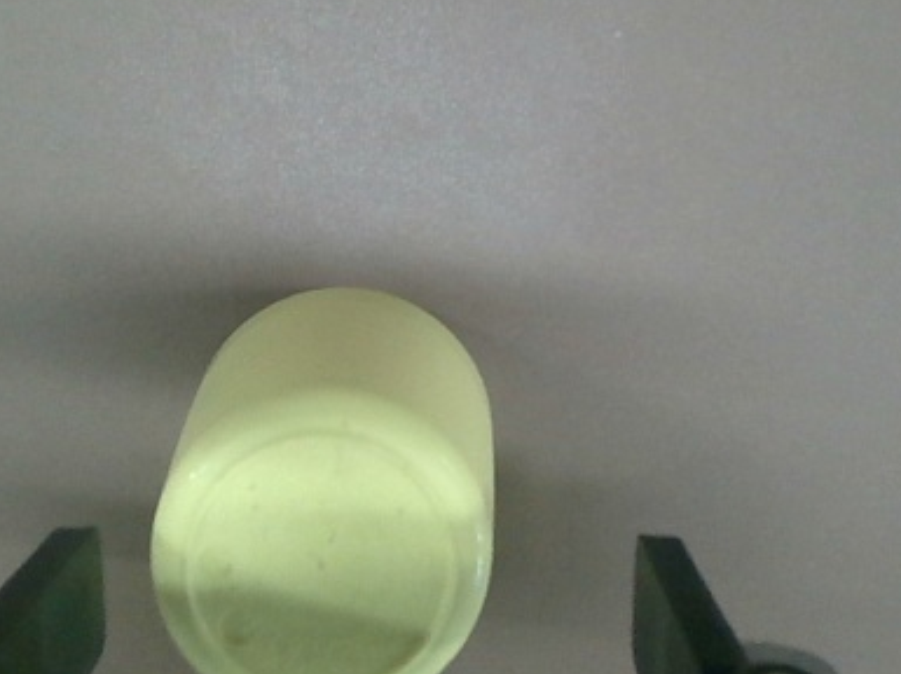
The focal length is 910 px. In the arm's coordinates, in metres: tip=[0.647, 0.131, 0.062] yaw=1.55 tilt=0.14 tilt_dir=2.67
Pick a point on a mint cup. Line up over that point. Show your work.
Mint cup: pixel (324, 518)
Spot straight below the gripper: (376, 557)
Offset right in the image ≈ -0.008 m
Offset up in the image ≈ 0.014 m
Image right, in the arm's axes = (cos(yaw), sin(yaw)) = (cos(1.55), sin(1.55)) = (0.021, 1.000)
Image up, in the arm's axes = (-sin(yaw), cos(yaw)) = (-1.000, 0.021)
Move = offset right × image right + offset up × image up = -0.008 × (0.021, 1.000) + 0.014 × (-1.000, 0.021) = (-0.014, -0.008) m
Target = tip + move = (0.647, 0.131) + (-0.014, -0.008) = (0.633, 0.123) m
Distance to move = √((-0.014)² + (-0.008)²) = 0.016 m
Already lined up (within 0.02 m)? 0.016 < 0.02, so yes
